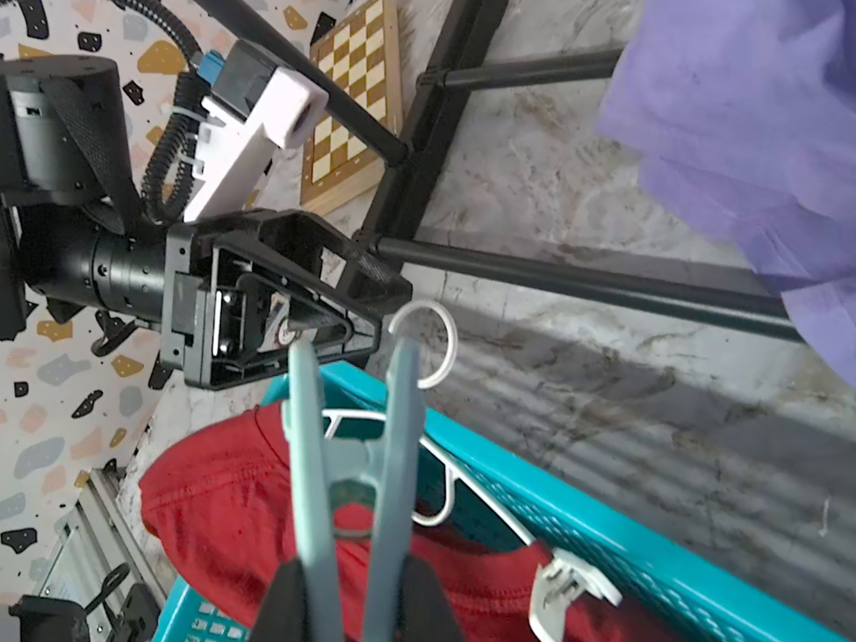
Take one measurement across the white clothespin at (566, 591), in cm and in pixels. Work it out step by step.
Actual size: about 3.5 cm
Endpoints: (529, 619), (598, 568)
Size in pixels = sqrt((598 - 529)^2 + (619 - 568)^2) = 86 px
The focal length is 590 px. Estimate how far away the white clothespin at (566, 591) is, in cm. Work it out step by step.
Distance = focal length * actual size / size in pixels = 590 * 3.5 / 86 = 24.0 cm
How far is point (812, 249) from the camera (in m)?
0.309
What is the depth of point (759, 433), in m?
0.300
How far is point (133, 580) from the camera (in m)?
0.606
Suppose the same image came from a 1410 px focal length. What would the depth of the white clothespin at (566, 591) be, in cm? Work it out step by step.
Distance = focal length * actual size / size in pixels = 1410 * 3.5 / 86 = 57.4 cm
